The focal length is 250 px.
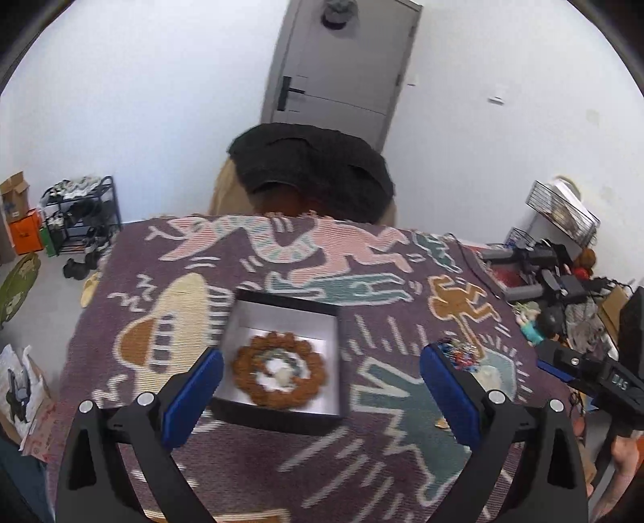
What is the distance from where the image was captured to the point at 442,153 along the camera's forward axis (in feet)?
3.60

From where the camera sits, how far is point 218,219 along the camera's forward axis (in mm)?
392

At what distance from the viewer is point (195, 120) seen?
1.14m

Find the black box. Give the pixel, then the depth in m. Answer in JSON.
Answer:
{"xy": [337, 350], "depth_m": 0.211}

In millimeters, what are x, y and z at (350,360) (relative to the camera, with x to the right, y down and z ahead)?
(32, 96, 266)

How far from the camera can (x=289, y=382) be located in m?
0.22

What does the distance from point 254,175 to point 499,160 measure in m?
0.99

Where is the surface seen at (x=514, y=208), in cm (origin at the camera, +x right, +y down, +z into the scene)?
(77.9, -27.1, 75.5)

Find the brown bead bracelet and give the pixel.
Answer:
[280, 372]

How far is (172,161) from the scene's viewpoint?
4.112 feet

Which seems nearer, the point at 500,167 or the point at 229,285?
the point at 229,285

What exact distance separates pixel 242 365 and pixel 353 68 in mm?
1729

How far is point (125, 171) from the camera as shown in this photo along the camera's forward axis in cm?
114.6

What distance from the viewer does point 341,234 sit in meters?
0.46

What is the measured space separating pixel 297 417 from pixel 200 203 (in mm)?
1710

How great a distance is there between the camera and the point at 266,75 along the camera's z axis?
109.0 cm

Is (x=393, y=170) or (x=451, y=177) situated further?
(x=393, y=170)

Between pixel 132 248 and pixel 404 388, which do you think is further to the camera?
pixel 132 248

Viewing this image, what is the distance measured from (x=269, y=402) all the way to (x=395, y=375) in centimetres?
14.8
